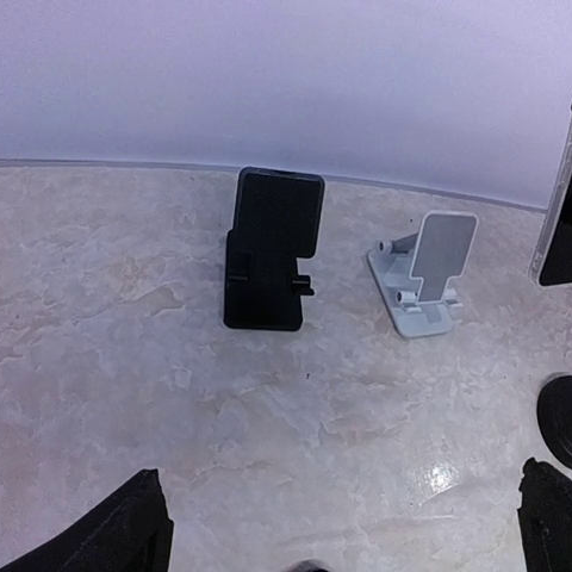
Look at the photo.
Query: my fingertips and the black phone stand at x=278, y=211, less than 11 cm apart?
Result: no
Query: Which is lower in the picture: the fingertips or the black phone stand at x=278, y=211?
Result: the fingertips
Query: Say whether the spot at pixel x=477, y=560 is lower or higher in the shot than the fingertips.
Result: lower
